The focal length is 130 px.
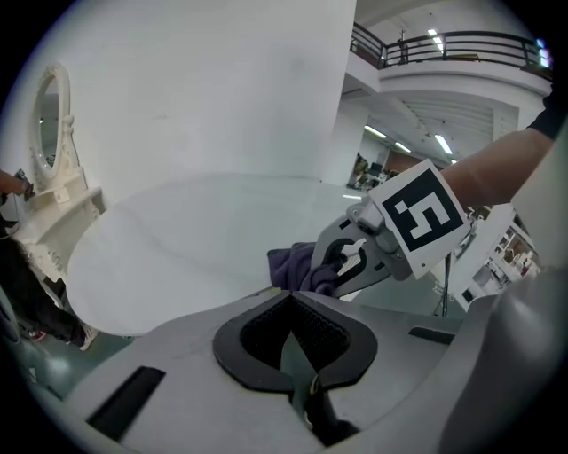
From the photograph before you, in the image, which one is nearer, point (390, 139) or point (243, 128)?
point (243, 128)

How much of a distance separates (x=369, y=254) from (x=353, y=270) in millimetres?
33

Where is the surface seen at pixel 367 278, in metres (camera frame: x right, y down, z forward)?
(0.101, 0.066, 0.149)

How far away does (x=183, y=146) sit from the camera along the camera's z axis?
0.441m

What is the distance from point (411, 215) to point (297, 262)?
153 mm

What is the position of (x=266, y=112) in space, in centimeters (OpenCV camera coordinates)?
(-8.9, -48.8, 46.7)

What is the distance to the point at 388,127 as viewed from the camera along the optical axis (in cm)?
344.5

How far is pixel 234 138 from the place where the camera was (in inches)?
19.54

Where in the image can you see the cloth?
(302, 270)

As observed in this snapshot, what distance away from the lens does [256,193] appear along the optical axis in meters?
0.439

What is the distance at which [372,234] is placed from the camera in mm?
143

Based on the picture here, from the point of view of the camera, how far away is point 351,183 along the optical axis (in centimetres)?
410.4

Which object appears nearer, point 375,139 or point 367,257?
point 367,257

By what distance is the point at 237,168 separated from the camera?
57.1 cm

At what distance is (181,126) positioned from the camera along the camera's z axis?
0.392 metres

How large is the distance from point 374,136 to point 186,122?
19.356 ft

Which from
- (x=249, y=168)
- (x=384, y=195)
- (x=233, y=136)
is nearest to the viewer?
(x=384, y=195)

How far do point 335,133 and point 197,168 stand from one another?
375.9cm
